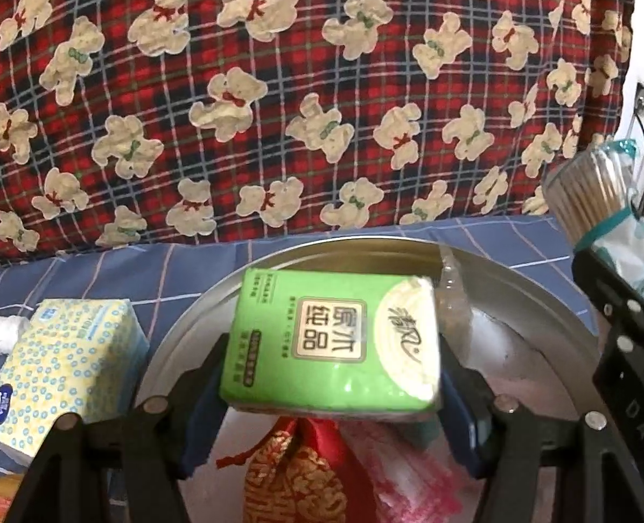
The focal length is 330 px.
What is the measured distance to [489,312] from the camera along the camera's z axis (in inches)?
9.73

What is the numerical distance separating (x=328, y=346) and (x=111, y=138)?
0.300m

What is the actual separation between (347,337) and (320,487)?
58mm

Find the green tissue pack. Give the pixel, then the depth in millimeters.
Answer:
[335,345], 97 millimeters

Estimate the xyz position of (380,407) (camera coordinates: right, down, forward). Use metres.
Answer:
(0.017, 0.042, 0.087)

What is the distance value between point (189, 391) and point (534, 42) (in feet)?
1.555

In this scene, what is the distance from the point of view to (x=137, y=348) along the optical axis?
0.207 m

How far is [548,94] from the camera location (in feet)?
1.130

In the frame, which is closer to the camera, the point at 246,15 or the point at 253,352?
the point at 253,352

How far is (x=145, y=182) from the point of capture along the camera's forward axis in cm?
30.0

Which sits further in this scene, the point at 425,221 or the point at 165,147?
the point at 425,221

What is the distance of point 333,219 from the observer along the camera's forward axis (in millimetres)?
396

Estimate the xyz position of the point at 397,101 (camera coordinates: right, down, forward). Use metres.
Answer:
(0.081, -0.175, 0.324)

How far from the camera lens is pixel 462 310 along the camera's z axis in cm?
19.9

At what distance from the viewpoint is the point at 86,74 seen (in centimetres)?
20.9

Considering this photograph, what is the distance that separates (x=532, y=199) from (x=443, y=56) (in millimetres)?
279

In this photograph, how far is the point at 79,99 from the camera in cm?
22.1

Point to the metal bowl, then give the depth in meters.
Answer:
[529,285], 0.207 meters
